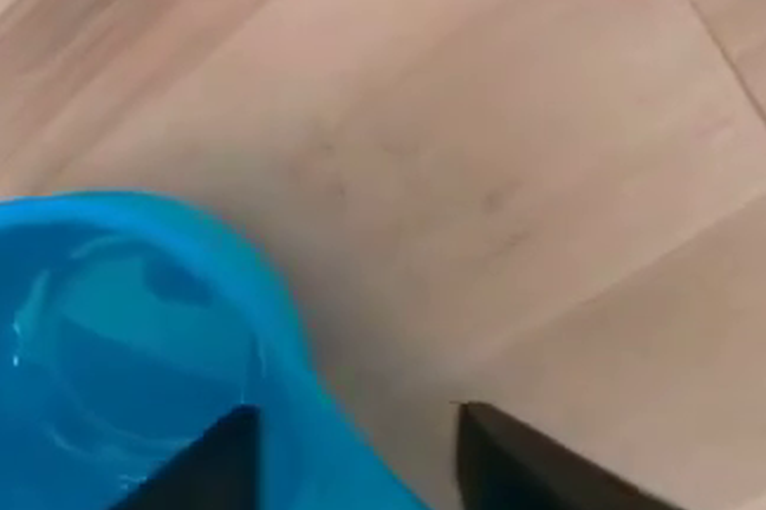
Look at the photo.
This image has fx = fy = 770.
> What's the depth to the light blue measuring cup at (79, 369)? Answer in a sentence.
It's about 133 mm away.
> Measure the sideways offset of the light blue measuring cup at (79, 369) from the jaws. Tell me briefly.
Estimate: 46 mm left.
